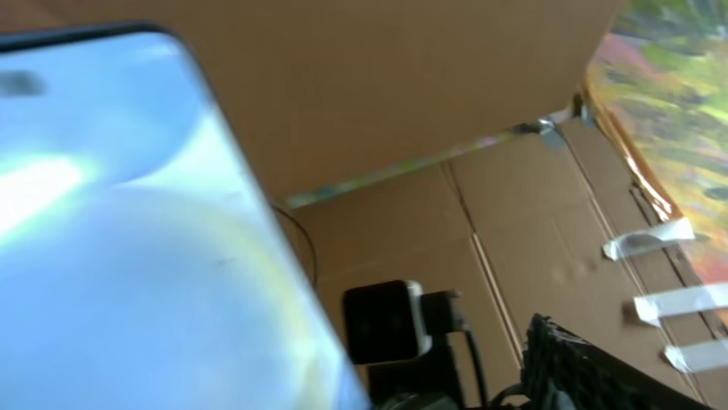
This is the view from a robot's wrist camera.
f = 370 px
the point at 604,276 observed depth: 0.864 m
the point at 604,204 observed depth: 0.908 m
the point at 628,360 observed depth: 0.808 m
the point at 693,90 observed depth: 0.961 m
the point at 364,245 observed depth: 0.977 m
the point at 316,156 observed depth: 0.817 m
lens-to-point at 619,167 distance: 0.927 m
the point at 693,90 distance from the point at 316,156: 0.999 m
